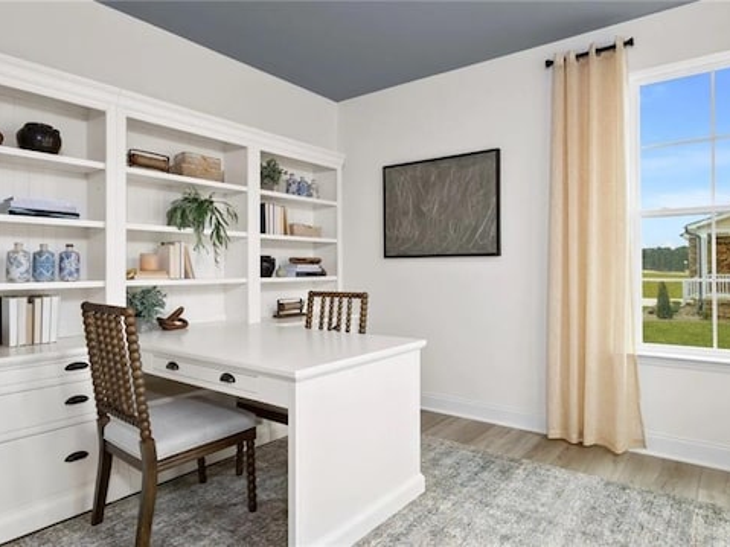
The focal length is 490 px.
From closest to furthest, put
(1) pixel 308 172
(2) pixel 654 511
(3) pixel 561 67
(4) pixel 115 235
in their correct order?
1. (2) pixel 654 511
2. (4) pixel 115 235
3. (3) pixel 561 67
4. (1) pixel 308 172

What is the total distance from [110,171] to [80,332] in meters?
0.91

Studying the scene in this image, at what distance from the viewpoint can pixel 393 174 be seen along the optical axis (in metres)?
4.11

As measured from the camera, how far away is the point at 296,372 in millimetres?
1708

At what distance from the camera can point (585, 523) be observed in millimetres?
2123

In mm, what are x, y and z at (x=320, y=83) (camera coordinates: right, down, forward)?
(-362, -1586, 4082)

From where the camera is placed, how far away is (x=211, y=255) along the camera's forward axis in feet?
11.2

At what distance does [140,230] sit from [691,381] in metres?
3.38

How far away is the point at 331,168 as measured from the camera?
14.0 feet

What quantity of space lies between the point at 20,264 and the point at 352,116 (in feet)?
9.46

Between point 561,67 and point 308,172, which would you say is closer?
point 561,67

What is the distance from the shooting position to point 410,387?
2297mm

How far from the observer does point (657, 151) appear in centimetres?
303

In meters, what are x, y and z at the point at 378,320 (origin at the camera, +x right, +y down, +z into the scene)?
(0.13, 0.41, 4.28)

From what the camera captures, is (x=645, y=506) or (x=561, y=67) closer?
(x=645, y=506)

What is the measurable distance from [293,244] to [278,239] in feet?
1.12

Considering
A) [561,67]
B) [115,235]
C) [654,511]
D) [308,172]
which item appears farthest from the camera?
[308,172]

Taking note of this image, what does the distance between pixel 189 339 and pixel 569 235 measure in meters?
2.37

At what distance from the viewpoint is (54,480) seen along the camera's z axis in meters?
2.25

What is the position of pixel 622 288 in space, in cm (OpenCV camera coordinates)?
(158, 9, 292)

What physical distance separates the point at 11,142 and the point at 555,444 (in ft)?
11.6

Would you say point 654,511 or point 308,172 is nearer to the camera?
point 654,511

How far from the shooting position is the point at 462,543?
78.3 inches
